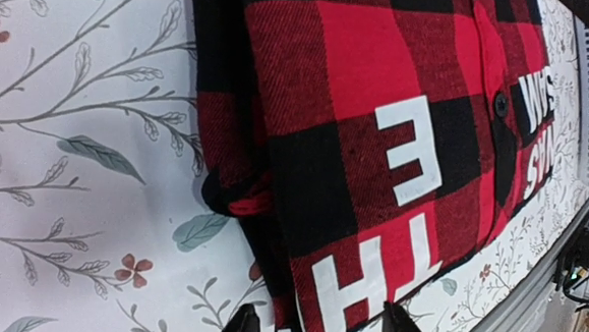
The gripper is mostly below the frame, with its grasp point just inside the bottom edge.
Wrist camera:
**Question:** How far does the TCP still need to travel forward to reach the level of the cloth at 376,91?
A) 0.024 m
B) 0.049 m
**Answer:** B

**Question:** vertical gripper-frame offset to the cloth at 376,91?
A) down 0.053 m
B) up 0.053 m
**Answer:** B

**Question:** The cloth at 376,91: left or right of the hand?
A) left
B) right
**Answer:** B

